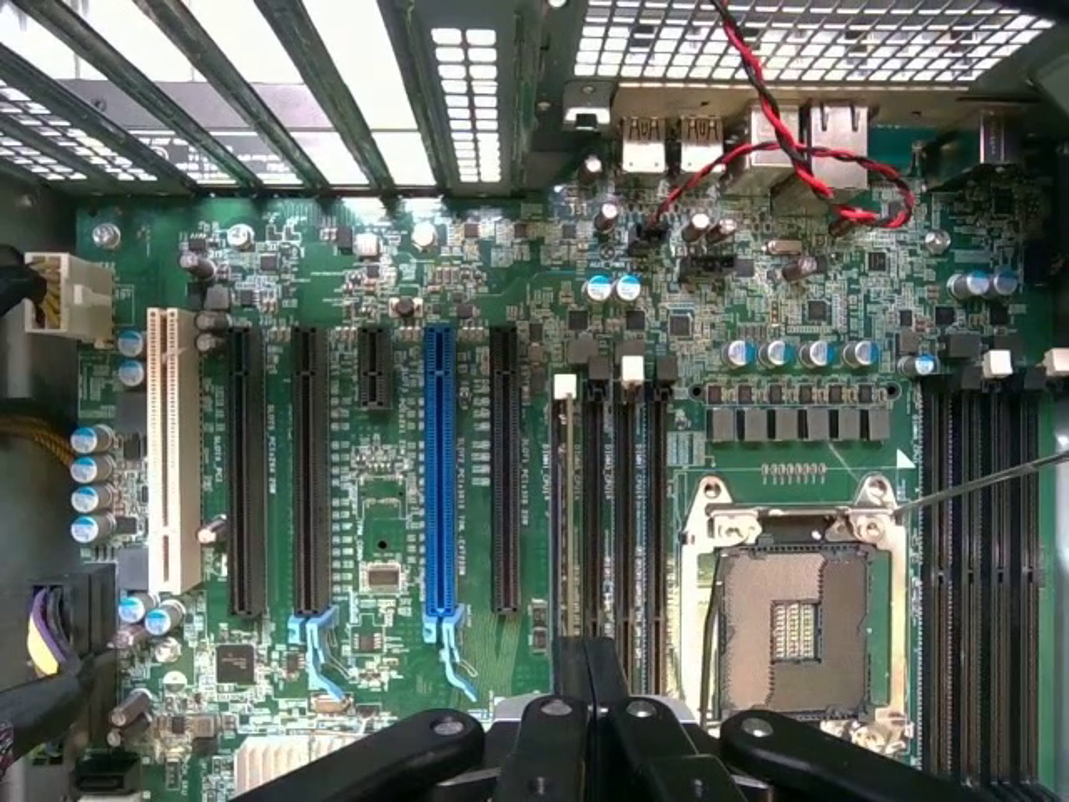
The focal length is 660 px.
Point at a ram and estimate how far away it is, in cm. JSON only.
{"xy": [657, 505], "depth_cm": 21.1}
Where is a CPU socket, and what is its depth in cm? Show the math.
Pixel: (797, 627)
Opposite edges: (678, 616), (907, 613)
Size in pixels = sqrt((907 - 678)^2 + (616 - 613)^2) = 229 px
Physical size ≈ 7.8 cm
Depth = focal length * physical size / size in pixels = 660 * 7.8 / 229 = 22.5 cm
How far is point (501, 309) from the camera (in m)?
0.21
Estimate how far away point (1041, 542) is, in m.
0.22
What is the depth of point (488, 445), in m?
0.21
